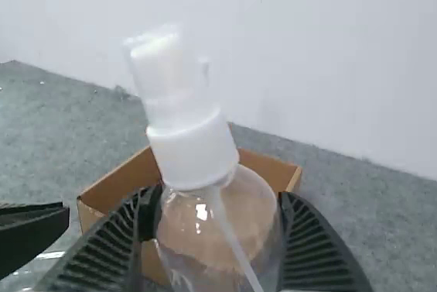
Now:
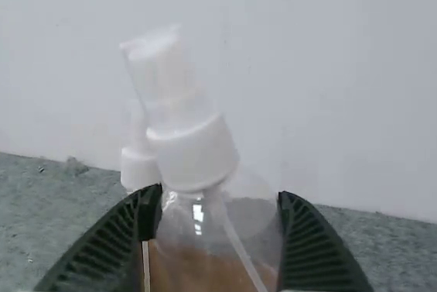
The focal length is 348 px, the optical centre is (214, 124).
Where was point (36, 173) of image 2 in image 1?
[92, 94]
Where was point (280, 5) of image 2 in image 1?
[278, 7]
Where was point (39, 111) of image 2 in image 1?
[99, 49]
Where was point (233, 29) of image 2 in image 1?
[246, 16]
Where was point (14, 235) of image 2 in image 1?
[89, 128]
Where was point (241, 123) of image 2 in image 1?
[242, 78]
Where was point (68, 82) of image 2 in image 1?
[125, 32]
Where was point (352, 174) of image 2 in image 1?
[305, 118]
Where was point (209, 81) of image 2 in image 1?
[226, 47]
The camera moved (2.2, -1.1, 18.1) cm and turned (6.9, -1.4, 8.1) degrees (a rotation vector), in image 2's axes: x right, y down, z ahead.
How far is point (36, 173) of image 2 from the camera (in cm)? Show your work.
In image 1: (92, 94)
Lens distortion: small
Corrected for the turn = (92, 94) rotated by (-6.9, 1.4, -8.1) degrees = (101, 153)
Disparity in x = 101 - 36 = 65 px
Pixels from centre = 101 - 214 = -113 px
Depth = (focal length * move right - pixels from centre * move ahead) / disparity = (348 * 2.2 - (-113) * 18.1) / 65 = (765.6 - (-2045.3)) / 65 = 2810.9 / 65 = 43.2 cm
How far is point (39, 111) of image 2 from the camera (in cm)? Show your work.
In image 1: (99, 49)
Lens distortion: small
Corrected for the turn = (99, 49) rotated by (-6.9, 1.4, -8.1) degrees = (104, 108)
Disparity in x = 104 - 39 = 65 px
Pixels from centre = 104 - 214 = -110 px
Depth = (focal length * move right - pixels from centre * move ahead) / disparity = (348 * 2.2 - (-110) * 18.1) / 65 = (765.6 - (-1991)) / 65 = 2756.6 / 65 = 42.4 cm
